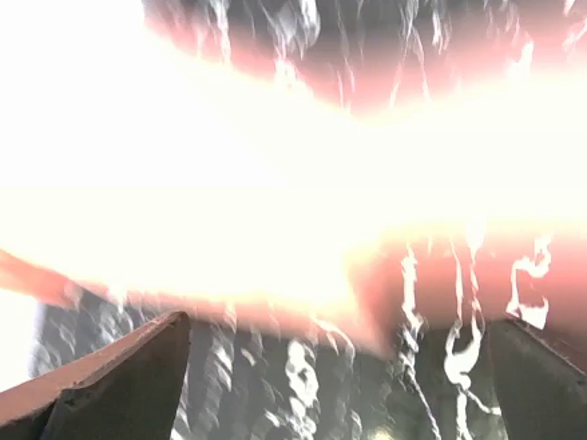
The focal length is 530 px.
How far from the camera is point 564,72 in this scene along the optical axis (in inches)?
11.82

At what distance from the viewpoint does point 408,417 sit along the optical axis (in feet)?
1.003

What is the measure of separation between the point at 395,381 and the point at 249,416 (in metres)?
0.142

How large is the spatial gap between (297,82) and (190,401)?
30.6 cm

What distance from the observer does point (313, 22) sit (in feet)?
1.659

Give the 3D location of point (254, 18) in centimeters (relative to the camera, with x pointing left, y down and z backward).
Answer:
(4.1, -21.8, -59.0)

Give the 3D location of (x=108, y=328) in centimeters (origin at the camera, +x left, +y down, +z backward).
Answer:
(21.4, 12.7, -62.2)

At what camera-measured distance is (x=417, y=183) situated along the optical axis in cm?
35.5

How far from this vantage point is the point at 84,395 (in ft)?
0.306

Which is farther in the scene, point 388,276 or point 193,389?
point 193,389

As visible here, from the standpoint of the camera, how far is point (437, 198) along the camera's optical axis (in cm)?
33.9

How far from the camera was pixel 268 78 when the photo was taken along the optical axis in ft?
1.750

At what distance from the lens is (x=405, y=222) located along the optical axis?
352 mm

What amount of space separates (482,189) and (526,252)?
5.2 cm

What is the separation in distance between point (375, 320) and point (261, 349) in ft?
0.377

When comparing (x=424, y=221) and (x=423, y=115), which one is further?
(x=423, y=115)

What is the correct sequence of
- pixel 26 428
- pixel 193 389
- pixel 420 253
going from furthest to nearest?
pixel 193 389
pixel 420 253
pixel 26 428

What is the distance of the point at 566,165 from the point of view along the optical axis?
0.282m

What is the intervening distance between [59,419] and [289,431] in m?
0.314

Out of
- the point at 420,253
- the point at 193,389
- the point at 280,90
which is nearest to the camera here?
the point at 420,253

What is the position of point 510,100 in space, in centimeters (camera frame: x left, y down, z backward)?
(-13.6, -7.5, -32.2)

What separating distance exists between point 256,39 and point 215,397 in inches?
14.44

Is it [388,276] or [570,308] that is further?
[388,276]
